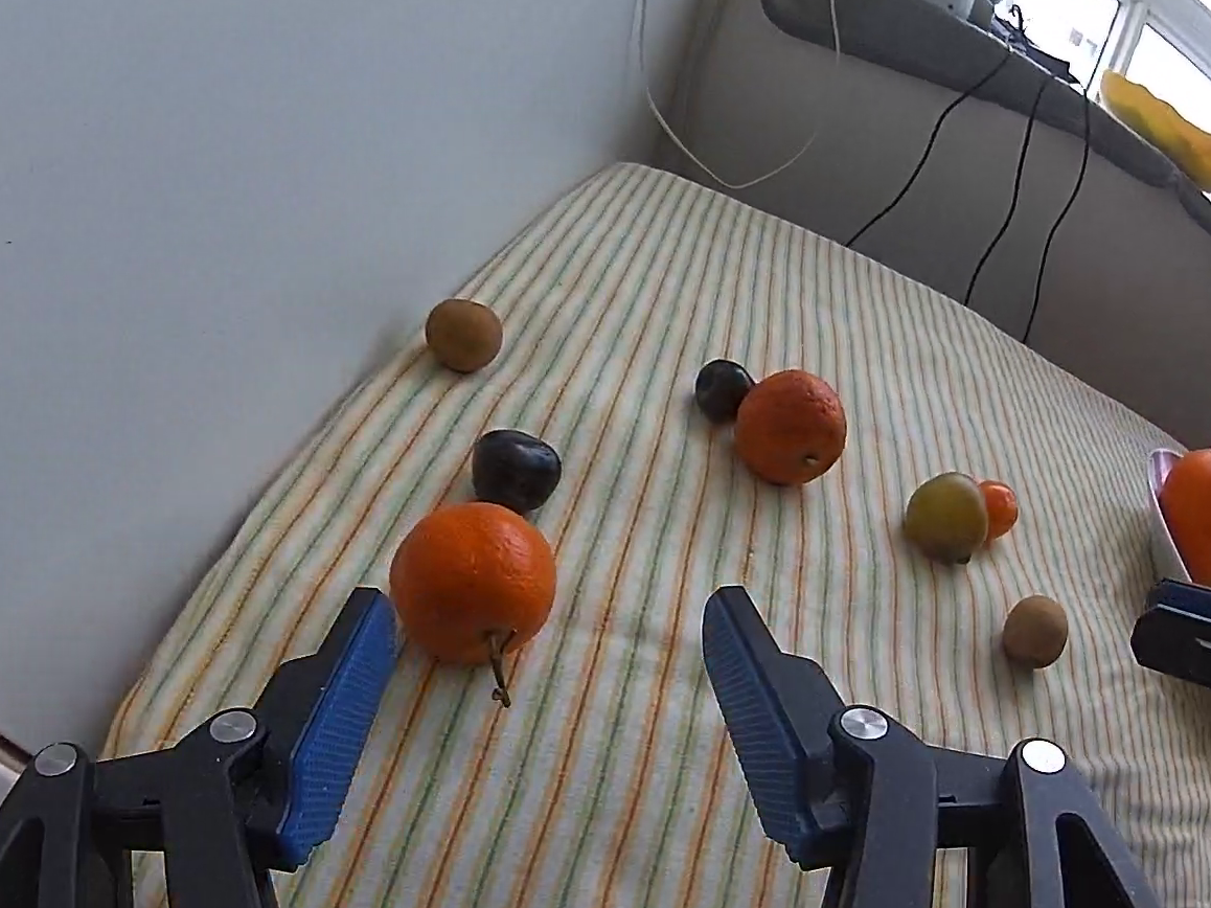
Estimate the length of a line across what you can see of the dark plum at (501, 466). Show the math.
True size ~ 2.5 cm
Edge pixels: (471, 456), (556, 485)
Apparent size = sqrt((556 - 471)**2 + (485 - 456)**2) = 90 px
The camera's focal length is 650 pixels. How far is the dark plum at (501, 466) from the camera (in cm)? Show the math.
Distance from the camera = focal length * true size / apparent size = 650 * 2.5 / 90 = 18.1 cm
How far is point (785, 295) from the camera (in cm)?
31.8
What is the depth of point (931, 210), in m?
0.468
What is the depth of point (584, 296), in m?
0.275
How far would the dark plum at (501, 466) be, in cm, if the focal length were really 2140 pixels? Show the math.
Distance from the camera = focal length * true size / apparent size = 2140 * 2.5 / 90 = 59.4 cm
